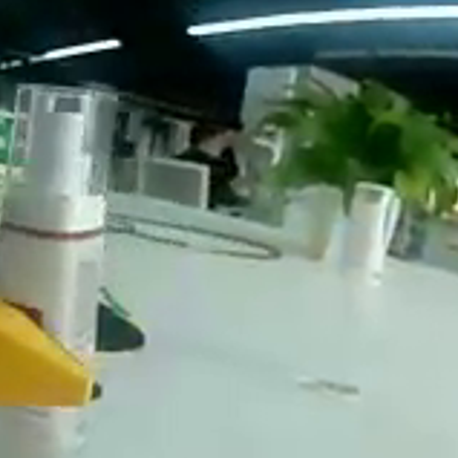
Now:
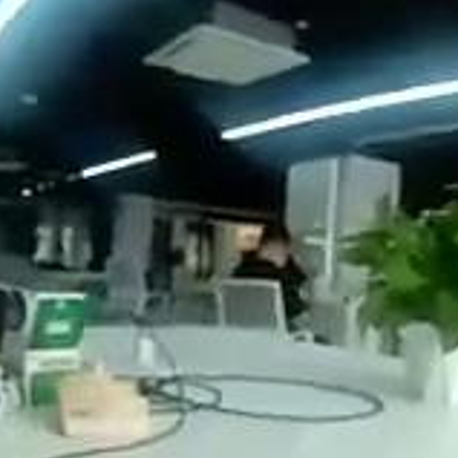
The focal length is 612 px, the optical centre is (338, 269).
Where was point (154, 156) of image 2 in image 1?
[118, 45]
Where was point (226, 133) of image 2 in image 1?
[192, 29]
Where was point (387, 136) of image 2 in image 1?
[350, 53]
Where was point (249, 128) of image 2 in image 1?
[215, 25]
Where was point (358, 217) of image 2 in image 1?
hidden
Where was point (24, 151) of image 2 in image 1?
out of view
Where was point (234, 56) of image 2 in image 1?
out of view
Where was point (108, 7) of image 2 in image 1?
out of view
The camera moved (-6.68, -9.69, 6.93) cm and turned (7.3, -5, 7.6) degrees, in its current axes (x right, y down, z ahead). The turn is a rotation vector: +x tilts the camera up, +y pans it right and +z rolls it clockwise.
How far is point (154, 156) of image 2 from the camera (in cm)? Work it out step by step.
Same point in image 1: (118, 45)
Lens distortion: too large to triangulate
Estimated depth ~ 531.9 cm
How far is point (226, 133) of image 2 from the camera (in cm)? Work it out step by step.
Same point in image 1: (192, 29)
Lens distortion: too large to triangulate
Estimated depth ~ 523.8 cm
